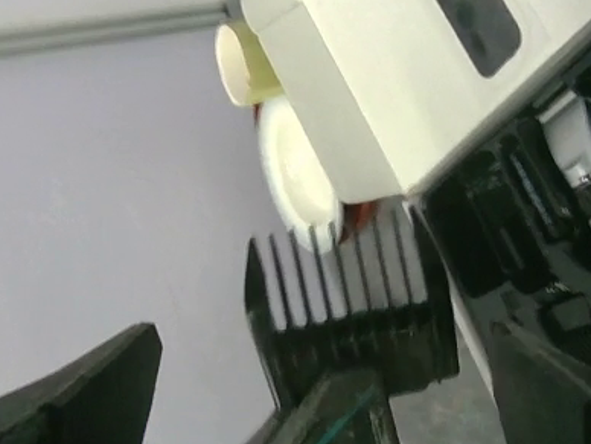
What's the depth to the point at <274, 58> (centimeters)? -> Roughly 53.7 cm.
What's the depth to the point at <471, 246> (centimeters)? -> Roughly 48.8 cm.
What's the depth to the point at <329, 121> (centimeters)? -> Roughly 52.5 cm.
What's the depth to the point at <424, 409> (centimeters)? -> Roughly 71.0 cm.
What's the depth to the point at <111, 179> (centimeters)? -> Roughly 87.2 cm.
What's the depth to the point at <274, 164> (centimeters)? -> Roughly 81.2 cm.
So how far away from us is the point at <207, 400> in this picture (centimeters)? -> Its depth is about 82.3 cm.
Compute the norm of the vector from the point at <424, 409> to the point at <471, 246>. (in centimeters) -> Estimated: 30.5 cm.
